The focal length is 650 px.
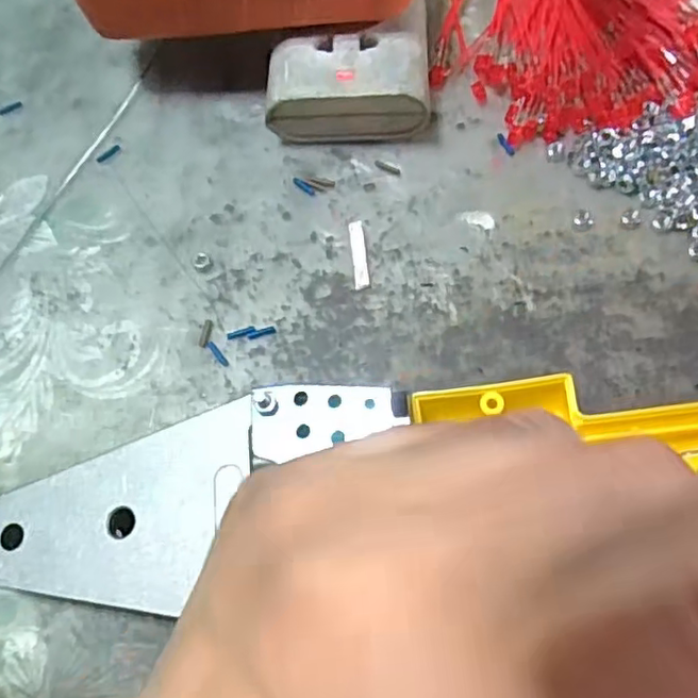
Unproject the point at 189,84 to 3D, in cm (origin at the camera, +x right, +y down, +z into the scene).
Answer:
(-6.9, -11.4, 28.3)

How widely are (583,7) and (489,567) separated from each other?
27.4cm

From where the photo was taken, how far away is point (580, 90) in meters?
0.262

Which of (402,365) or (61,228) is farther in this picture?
(61,228)

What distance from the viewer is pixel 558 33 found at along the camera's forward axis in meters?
0.275

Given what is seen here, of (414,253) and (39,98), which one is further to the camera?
(39,98)

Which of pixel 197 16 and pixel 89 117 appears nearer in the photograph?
pixel 197 16

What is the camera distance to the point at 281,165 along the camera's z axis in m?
0.266

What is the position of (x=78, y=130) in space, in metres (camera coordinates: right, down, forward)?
(-0.114, -0.092, 0.277)

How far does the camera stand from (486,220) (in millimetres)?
253

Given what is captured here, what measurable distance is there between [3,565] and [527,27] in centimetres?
28.4

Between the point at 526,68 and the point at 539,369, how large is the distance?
130 mm

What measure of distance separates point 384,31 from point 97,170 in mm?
128

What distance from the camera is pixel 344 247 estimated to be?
0.250 meters

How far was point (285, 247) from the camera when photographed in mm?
251

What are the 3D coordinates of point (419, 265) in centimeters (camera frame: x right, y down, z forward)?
(2.7, -3.1, 24.6)

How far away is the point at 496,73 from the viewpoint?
27.3 centimetres

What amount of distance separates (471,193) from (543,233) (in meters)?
0.032

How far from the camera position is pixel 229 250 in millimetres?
252

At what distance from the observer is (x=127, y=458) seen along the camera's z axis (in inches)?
8.07

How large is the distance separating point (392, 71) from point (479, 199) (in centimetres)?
5.8
